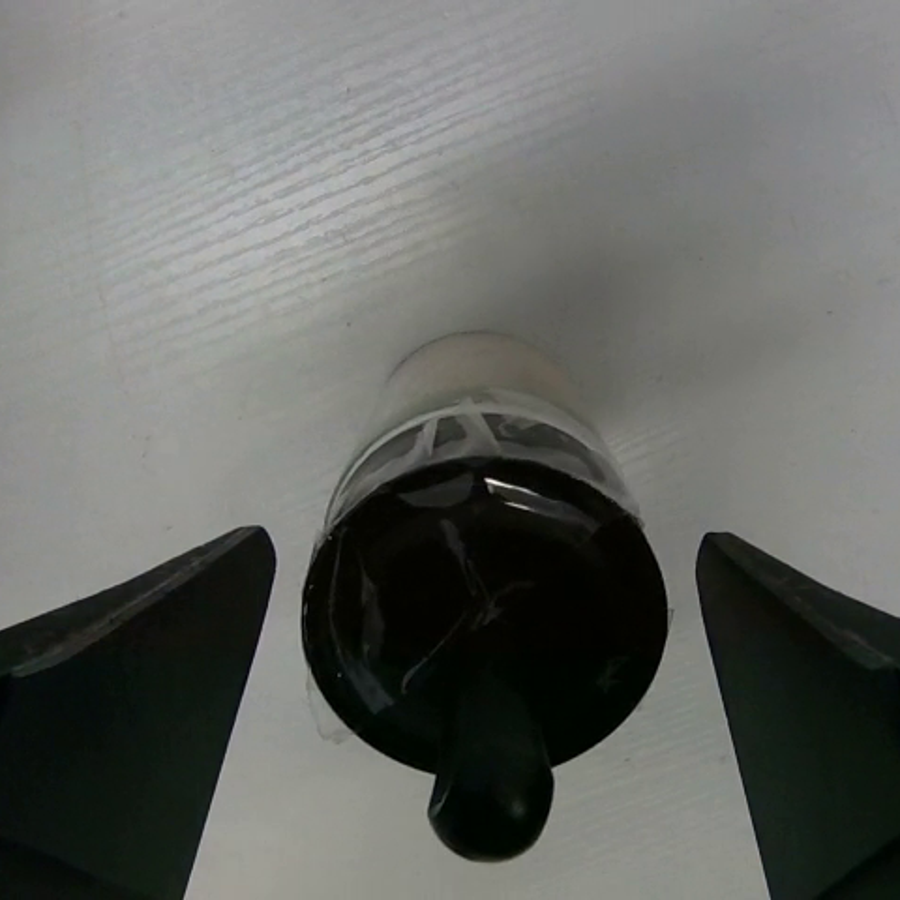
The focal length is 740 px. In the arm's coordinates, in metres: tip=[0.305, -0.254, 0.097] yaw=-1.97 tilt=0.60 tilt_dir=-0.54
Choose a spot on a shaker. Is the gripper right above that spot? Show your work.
Shaker: pixel (482, 600)
Where the gripper would land: (484, 545)
Error right in the picture ≈ -0.002 m
Error up in the picture ≈ 0.008 m (as if seen from straight overhead; perspective puts the point's pixel below the landing spot)
Picture right, in the arm's axes = (cos(yaw), sin(yaw)) = (cos(-1.97), sin(-1.97)) = (-0.389, -0.921)
Picture up, in the arm's axes = (-sin(yaw), cos(yaw)) = (0.921, -0.389)
Move = error right × picture right + error up × picture up = -0.002 × (-0.389, -0.921) + 0.008 × (0.921, -0.389) = (0.008, -0.001) m
Goal = tip + move = (0.305, -0.254) + (0.008, -0.001) = (0.313, -0.255) m
Length of the move = √(0.008² + (-0.001)²) = 0.008 m
Lined up (within 0.02 m)? 0.008 < 0.02, so yes
